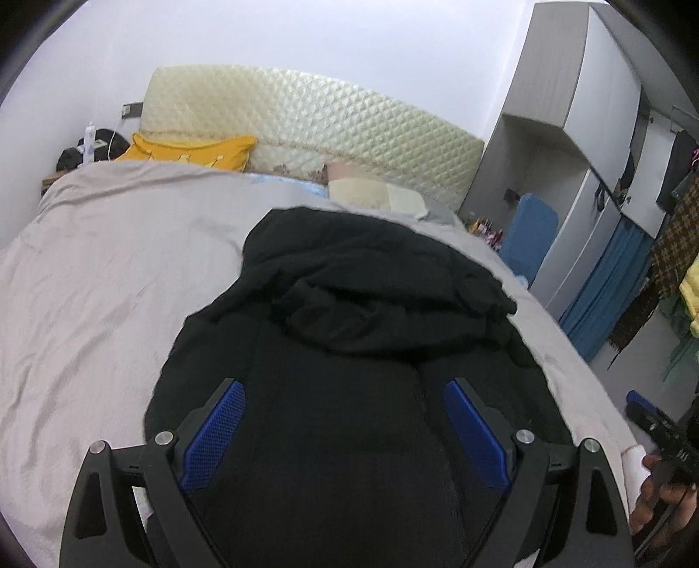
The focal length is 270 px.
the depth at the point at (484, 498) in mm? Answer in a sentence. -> I'd estimate 198 mm.
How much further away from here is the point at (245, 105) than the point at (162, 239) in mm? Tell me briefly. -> 418 mm, approximately.
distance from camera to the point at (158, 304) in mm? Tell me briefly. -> Close to 325 mm.
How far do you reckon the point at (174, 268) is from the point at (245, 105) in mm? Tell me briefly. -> Approximately 934 mm.
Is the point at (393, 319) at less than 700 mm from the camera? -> yes
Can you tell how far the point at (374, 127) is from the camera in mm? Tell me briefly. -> Estimated at 1033 mm.
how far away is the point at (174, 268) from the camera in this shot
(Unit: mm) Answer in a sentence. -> The point at (174, 268) sits about 402 mm away.
